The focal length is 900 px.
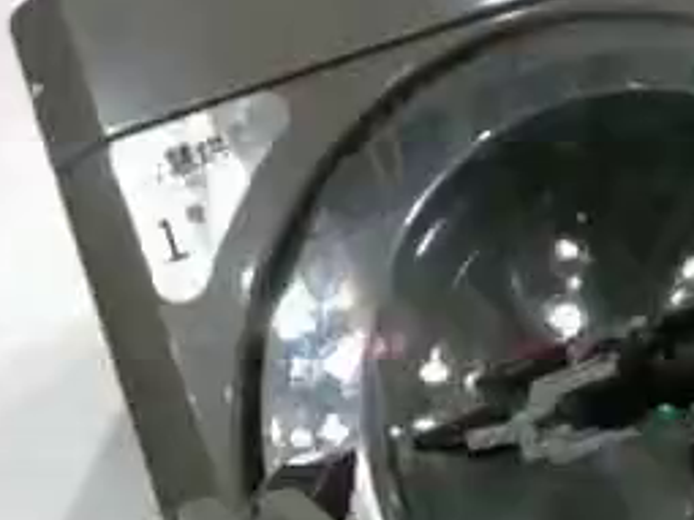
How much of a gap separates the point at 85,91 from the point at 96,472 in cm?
77.5

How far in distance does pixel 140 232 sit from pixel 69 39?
148mm

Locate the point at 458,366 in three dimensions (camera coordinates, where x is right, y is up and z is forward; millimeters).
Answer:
(75, -70, 587)

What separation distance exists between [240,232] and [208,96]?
0.098 m

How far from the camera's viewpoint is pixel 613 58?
0.596m

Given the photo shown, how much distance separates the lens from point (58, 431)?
51.10 inches

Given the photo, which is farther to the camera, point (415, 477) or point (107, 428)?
point (107, 428)

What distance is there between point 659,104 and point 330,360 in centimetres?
28.3

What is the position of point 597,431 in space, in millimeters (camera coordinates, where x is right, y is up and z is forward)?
(122, -83, 423)

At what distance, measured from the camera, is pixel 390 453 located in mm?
558

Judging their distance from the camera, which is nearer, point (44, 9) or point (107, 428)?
point (44, 9)

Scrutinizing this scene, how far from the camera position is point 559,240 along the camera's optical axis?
60.7cm

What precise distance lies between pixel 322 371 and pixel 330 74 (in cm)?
20.8

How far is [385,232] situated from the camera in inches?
22.52

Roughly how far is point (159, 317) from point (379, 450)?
0.170 meters

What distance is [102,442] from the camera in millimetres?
1295

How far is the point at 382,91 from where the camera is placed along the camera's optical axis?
62.1cm

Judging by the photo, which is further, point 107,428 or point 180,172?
point 107,428

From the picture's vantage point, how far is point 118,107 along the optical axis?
63.5 centimetres

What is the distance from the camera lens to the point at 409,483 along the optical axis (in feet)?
1.833

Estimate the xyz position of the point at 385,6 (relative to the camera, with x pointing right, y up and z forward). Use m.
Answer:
(0.029, 0.181, 0.642)
